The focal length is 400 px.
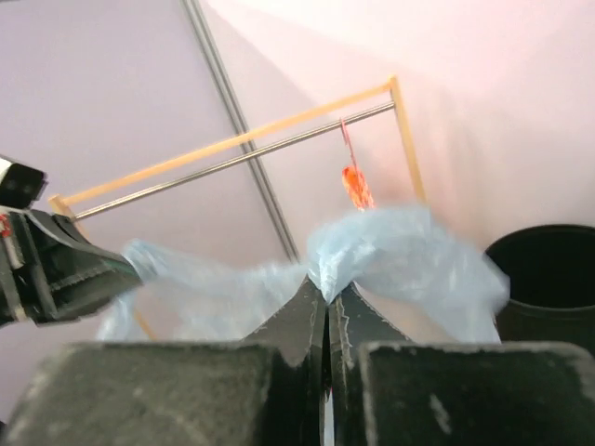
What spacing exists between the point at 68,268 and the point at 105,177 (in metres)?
0.602

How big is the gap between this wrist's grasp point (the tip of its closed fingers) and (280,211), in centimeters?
108.2

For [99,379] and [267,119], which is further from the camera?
[267,119]

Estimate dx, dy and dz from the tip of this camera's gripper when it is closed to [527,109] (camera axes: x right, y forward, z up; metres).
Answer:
(0.380, 0.501, 0.212)

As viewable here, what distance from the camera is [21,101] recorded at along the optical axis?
2.596 ft

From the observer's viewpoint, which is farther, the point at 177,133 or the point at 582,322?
the point at 177,133

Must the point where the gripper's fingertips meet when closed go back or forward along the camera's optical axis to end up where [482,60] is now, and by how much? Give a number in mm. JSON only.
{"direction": "forward", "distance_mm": 510}

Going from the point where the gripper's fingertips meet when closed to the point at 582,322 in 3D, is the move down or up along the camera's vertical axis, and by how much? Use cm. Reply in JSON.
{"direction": "down", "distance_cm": 12.0}

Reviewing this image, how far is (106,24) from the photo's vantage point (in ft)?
2.922

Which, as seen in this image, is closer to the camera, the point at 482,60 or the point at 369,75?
the point at 482,60

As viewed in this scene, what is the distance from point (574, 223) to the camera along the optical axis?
2.274ft

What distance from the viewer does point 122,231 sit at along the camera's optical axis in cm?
91.6

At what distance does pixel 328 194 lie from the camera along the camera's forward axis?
1065mm

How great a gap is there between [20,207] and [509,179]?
74.5cm

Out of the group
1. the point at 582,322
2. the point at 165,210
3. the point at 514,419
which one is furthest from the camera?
the point at 165,210

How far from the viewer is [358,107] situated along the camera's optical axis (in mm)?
861

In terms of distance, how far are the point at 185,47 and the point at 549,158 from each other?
0.873 metres

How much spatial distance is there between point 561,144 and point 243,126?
0.794 metres

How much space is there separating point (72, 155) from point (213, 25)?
1.541 ft

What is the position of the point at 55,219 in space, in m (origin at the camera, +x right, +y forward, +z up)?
(-0.218, 0.383, 0.003)

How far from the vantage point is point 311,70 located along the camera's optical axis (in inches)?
35.63

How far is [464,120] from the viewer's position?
0.733 m

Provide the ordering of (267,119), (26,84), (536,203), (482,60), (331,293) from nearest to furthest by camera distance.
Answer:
(331,293), (482,60), (536,203), (26,84), (267,119)

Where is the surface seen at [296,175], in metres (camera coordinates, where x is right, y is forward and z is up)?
(-0.001, 1.108, 0.131)

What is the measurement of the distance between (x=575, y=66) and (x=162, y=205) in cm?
86.7

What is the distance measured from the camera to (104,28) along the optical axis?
2.916 feet

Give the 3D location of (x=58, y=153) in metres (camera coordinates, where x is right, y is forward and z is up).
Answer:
(-0.473, 0.837, 0.138)
